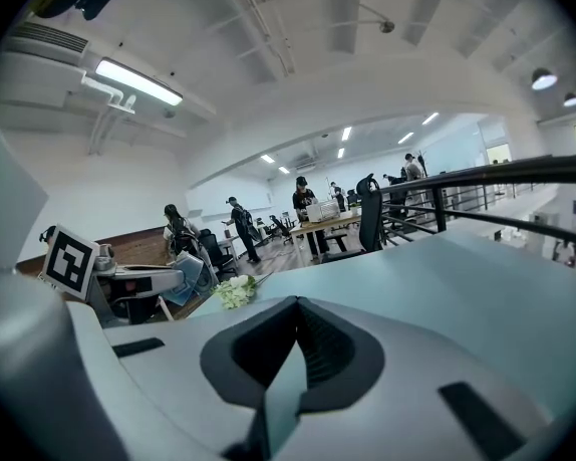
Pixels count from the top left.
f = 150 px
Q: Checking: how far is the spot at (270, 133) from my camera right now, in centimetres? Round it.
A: Approximately 224 centimetres.
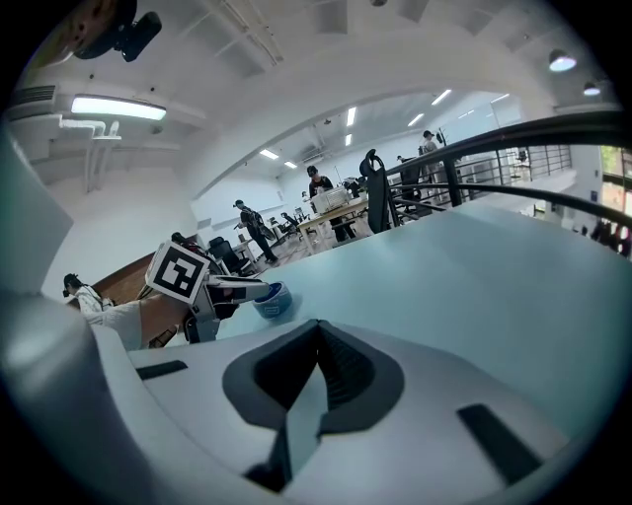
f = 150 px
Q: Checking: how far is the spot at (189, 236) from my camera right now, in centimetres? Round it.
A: Approximately 237 centimetres.
